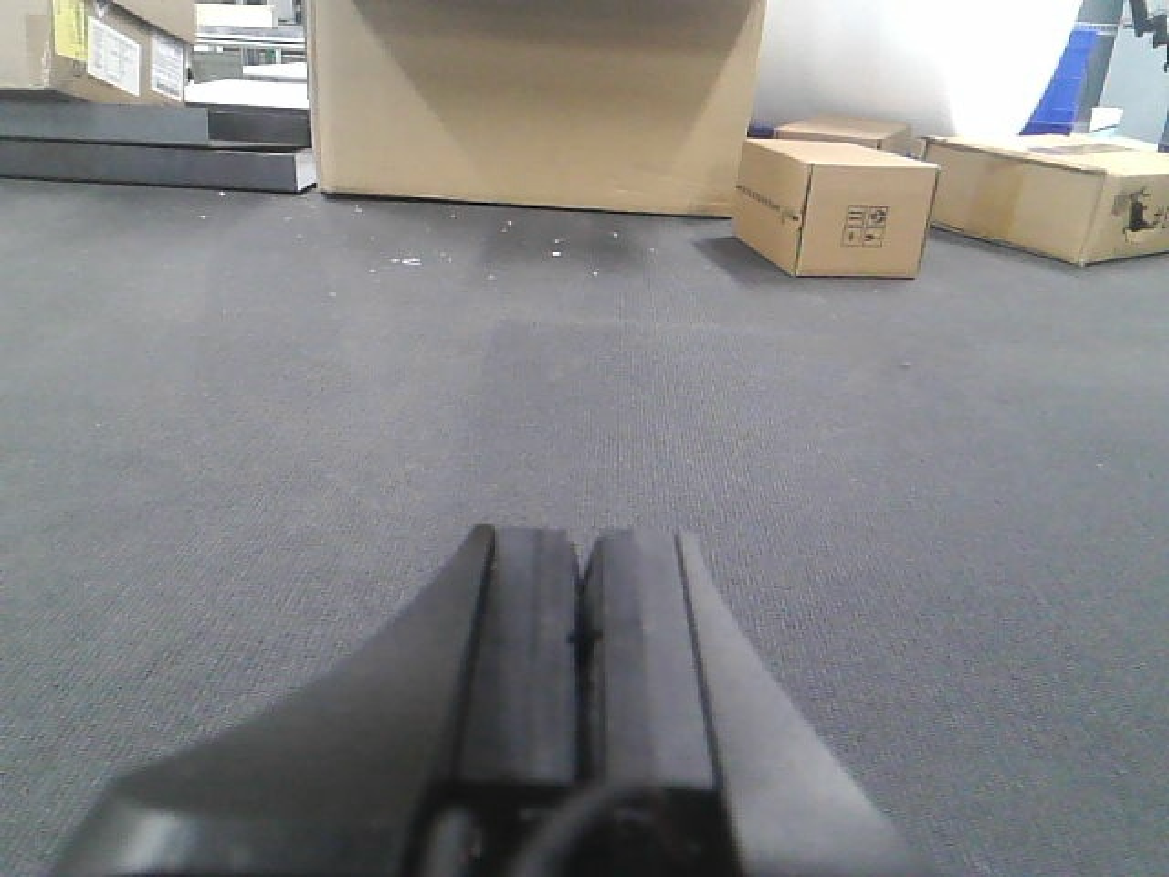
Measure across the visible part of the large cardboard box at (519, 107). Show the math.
Actual size: about 43.2 cm
Endpoints: (313, 107), (749, 107)
Size in the image = 749 - 313 = 436 px
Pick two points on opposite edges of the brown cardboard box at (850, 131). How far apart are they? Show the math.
Actual size: about 13.1 cm
Endpoints: (789, 123), (912, 140)
Size in the image = sqrt((912 - 789)^2 + (140 - 123)^2) = 124 px
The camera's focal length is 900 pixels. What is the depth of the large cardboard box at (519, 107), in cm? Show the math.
Depth = focal length * actual size / size in the image = 900 * 43.2 / 436 = 89.2 cm
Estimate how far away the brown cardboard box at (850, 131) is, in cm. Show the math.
Depth = focal length * actual size / size in the image = 900 * 13.1 / 124 = 95.1 cm
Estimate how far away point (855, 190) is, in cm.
72.6
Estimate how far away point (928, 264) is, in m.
0.82
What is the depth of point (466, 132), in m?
0.90
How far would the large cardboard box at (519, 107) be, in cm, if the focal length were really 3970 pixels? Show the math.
Depth = focal length * actual size / size in the image = 3970 * 43.2 / 436 = 393.4 cm
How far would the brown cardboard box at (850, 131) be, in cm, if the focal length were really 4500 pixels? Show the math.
Depth = focal length * actual size / size in the image = 4500 * 13.1 / 124 = 475.4 cm
